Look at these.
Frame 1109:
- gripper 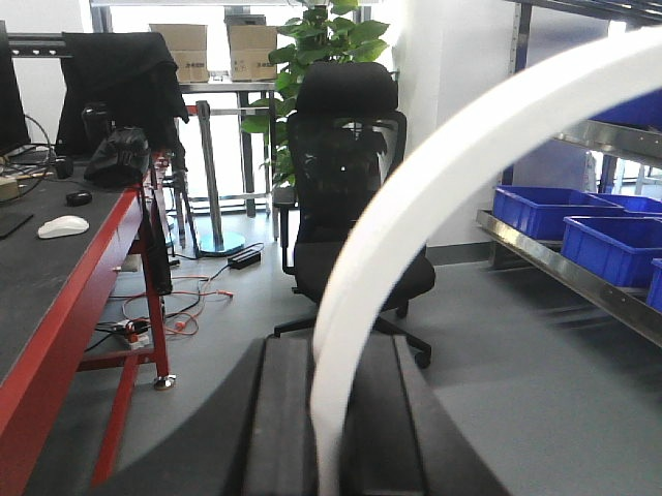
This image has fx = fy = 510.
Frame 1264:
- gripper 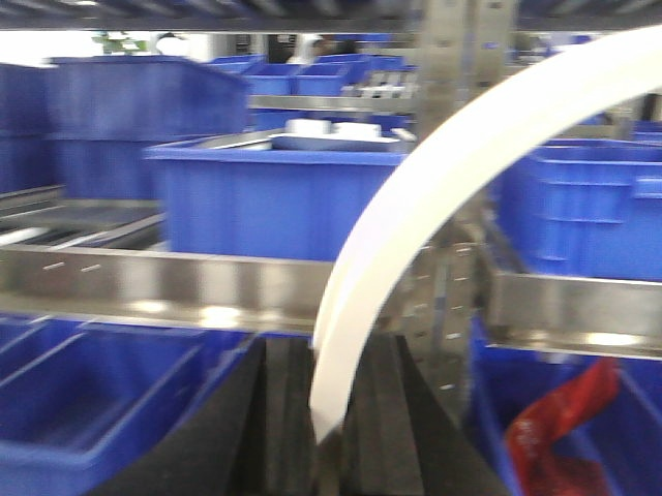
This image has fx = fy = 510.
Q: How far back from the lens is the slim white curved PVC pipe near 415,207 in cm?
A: 9
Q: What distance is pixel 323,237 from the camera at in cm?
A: 71
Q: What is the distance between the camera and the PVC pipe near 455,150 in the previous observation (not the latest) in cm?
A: 7
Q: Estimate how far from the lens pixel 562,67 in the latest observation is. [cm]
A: 8
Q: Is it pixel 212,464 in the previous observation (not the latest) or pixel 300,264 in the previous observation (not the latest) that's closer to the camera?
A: pixel 212,464 in the previous observation (not the latest)
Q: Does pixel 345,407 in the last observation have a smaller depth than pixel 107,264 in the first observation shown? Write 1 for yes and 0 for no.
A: 1
